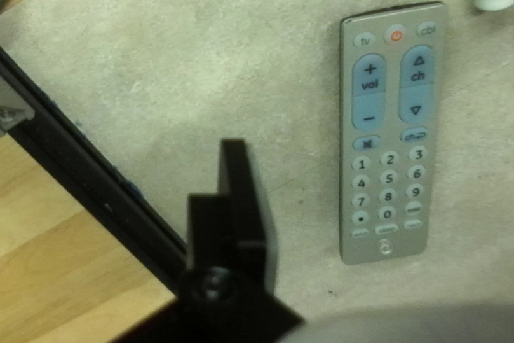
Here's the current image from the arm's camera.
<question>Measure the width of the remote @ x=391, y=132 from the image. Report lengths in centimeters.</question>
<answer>Just about 4.9 centimeters.</answer>
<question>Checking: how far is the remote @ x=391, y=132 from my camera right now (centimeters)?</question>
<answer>The camera is 33.5 centimeters from the remote @ x=391, y=132.</answer>
